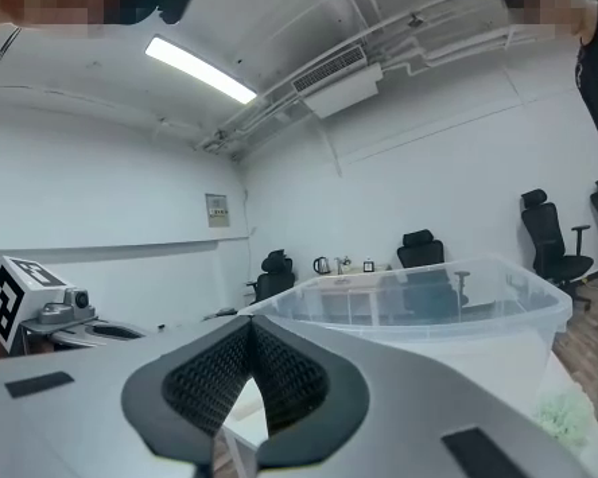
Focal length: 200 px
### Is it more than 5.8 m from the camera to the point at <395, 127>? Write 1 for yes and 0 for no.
0

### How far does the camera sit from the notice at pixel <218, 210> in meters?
2.95

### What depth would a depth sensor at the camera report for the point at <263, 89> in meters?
2.33

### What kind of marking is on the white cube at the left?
A black-and-white square marker pattern

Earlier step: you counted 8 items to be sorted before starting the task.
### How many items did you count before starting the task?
8 items

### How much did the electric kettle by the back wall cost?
I can't tell the kettle's price from a photo.

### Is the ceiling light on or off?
It's on

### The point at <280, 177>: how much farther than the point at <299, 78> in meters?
1.29

